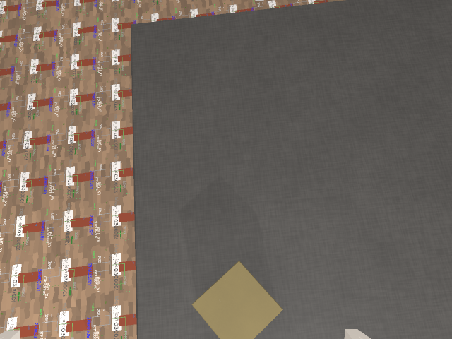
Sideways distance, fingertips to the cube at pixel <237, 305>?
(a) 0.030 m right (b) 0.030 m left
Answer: (a)
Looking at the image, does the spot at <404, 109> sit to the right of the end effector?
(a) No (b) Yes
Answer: (b)
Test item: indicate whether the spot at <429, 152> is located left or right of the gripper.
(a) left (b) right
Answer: (b)
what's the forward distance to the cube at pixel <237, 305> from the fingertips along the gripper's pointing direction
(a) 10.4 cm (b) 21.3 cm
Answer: (b)
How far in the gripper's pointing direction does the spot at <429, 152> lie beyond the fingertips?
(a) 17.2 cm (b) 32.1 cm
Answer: (b)
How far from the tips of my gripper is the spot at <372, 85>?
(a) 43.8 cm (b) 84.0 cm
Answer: (a)
